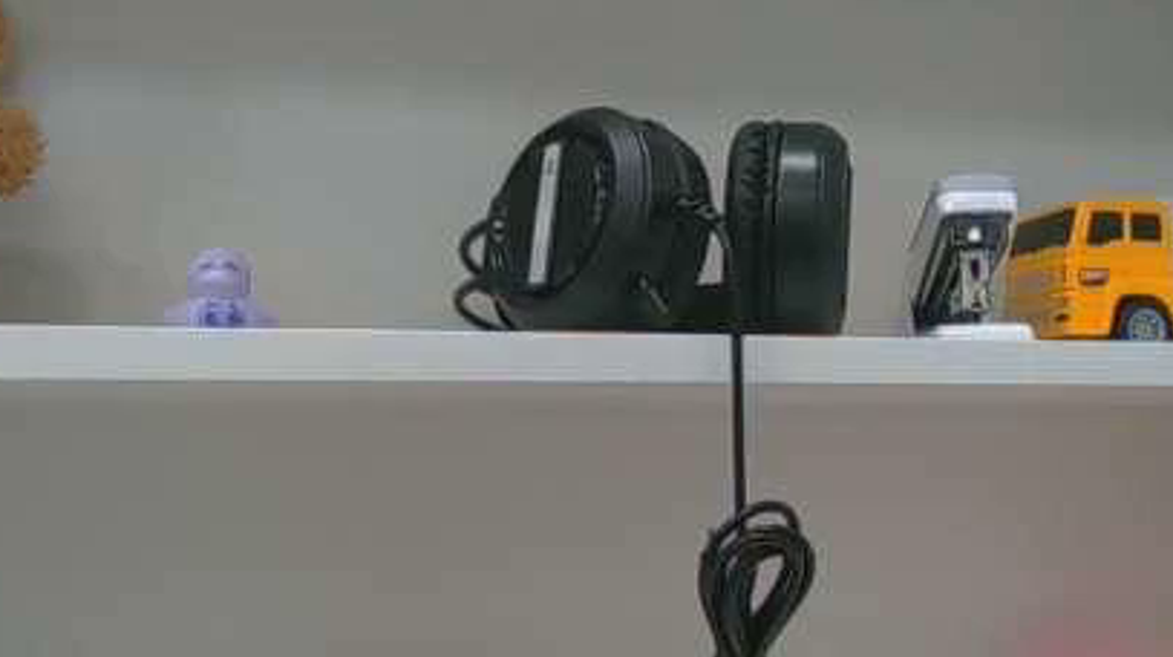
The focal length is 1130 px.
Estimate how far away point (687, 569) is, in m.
0.67
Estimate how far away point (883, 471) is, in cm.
69.1
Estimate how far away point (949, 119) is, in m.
0.71
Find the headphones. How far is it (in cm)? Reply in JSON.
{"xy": [592, 237], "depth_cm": 43.7}
